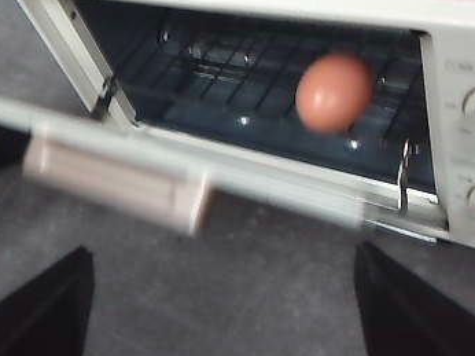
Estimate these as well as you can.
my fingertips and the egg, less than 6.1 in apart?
no

